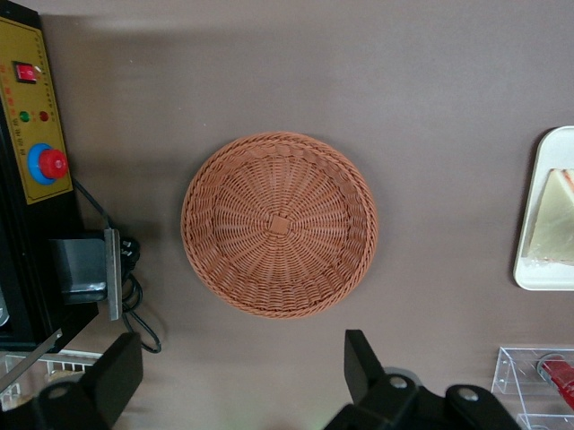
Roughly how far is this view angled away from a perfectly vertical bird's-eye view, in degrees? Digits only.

17

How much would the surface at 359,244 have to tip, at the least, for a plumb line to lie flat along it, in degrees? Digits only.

29

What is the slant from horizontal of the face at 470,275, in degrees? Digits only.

0

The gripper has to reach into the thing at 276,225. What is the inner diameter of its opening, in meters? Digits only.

0.274

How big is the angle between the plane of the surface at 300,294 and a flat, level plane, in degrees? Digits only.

51

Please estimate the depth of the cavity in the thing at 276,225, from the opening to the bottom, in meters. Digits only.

0.046

